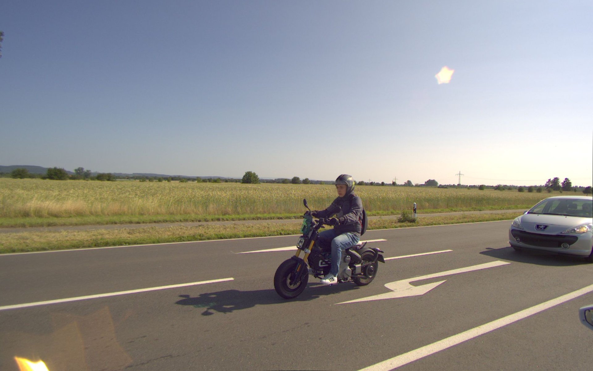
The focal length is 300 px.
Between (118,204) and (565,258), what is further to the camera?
(118,204)

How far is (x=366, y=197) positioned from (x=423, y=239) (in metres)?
5.62

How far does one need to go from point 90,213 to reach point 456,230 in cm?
1608

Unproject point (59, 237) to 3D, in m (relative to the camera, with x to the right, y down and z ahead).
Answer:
(-6.42, 1.29, 8.17)

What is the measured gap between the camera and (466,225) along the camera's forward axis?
1329 cm

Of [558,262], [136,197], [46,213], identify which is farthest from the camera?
[136,197]

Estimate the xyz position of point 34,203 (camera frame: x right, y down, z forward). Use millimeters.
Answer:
(-12441, 728, 14293)

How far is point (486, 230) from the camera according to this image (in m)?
11.8

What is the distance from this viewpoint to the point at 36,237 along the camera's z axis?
27.7 ft

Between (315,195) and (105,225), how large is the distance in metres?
13.1

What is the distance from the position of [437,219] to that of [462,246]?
7144mm

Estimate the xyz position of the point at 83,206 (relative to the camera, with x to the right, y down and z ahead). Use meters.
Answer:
(-10.61, 0.92, 14.97)

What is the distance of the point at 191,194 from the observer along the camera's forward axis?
18.7m

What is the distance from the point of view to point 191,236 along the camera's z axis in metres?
9.01

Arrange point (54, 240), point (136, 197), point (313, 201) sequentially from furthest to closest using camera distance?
point (313, 201) > point (136, 197) > point (54, 240)

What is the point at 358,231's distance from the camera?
15.2 ft

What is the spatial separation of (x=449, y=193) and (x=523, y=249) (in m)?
22.3

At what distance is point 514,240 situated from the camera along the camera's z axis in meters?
7.78

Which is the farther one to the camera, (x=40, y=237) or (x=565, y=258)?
(x=40, y=237)

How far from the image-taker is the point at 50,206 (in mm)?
14427

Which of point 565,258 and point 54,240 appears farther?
point 54,240

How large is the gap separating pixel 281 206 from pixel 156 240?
11.6 metres

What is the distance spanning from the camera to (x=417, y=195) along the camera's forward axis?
86.1ft
